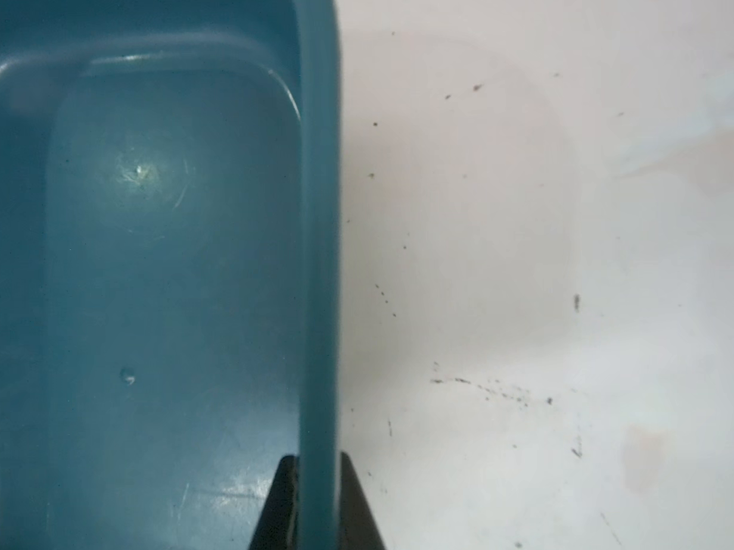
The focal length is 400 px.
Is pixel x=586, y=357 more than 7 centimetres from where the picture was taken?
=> yes
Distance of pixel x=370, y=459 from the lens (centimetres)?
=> It's roughly 15.0 centimetres from the lens.
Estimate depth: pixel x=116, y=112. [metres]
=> About 0.127 metres from the camera.
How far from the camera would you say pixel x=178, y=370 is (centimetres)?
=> Maybe 13.6 centimetres.
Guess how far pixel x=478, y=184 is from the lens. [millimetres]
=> It's about 147 millimetres away.
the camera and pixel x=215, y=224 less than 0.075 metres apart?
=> no
